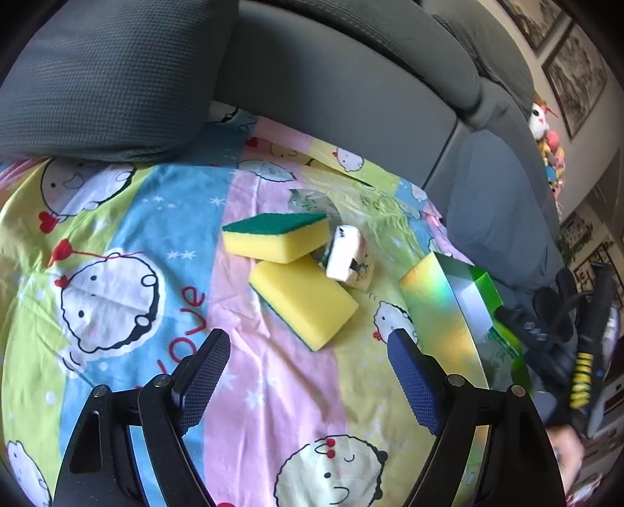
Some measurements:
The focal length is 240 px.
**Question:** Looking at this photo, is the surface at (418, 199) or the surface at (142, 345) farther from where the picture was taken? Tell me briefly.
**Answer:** The surface at (418, 199) is further.

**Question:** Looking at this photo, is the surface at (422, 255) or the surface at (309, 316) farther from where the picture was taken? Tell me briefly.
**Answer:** The surface at (422, 255) is further.

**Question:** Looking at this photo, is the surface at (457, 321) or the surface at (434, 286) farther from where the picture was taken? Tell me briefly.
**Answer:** The surface at (434, 286) is further.

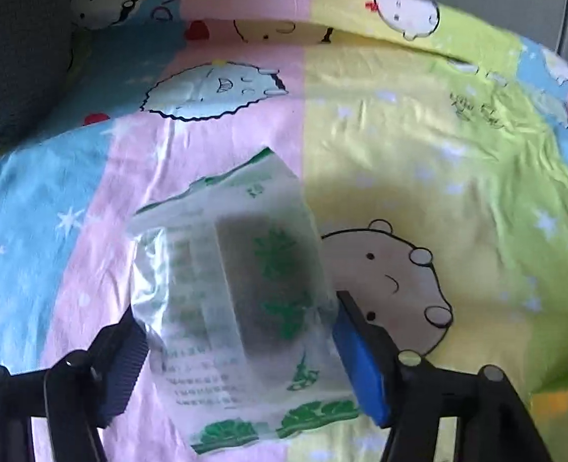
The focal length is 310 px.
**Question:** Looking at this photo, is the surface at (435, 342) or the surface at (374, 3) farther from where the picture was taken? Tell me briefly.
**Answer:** The surface at (374, 3) is further.

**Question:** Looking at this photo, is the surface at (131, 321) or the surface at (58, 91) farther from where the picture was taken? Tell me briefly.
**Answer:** The surface at (58, 91) is further.

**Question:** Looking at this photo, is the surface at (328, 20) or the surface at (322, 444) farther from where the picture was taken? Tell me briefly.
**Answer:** The surface at (328, 20) is further.

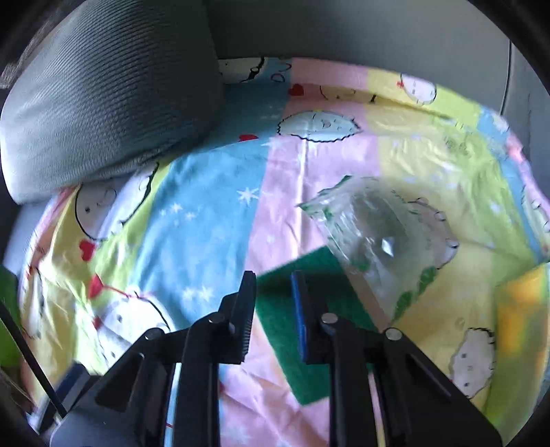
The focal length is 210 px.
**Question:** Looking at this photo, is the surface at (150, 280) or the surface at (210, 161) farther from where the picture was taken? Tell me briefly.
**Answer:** The surface at (210, 161) is further.

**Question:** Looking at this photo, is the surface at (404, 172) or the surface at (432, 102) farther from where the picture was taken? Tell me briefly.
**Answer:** The surface at (432, 102) is further.

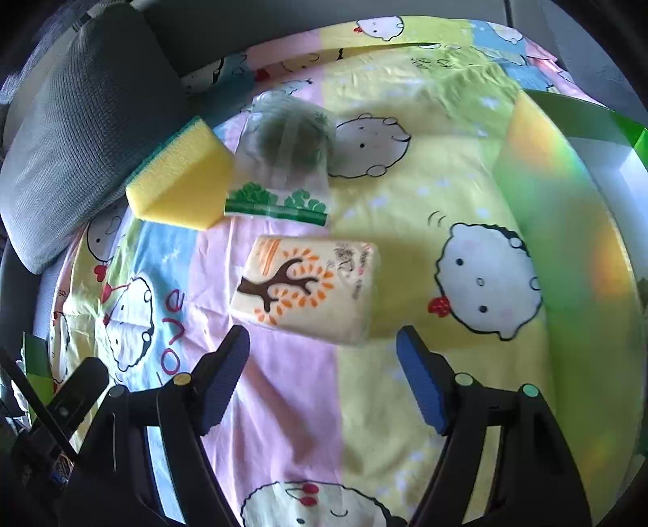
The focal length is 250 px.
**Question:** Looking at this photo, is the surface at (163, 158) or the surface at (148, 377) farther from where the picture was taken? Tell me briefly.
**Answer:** The surface at (148, 377) is further.

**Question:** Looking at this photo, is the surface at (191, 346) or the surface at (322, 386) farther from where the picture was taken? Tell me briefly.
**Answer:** The surface at (191, 346) is further.

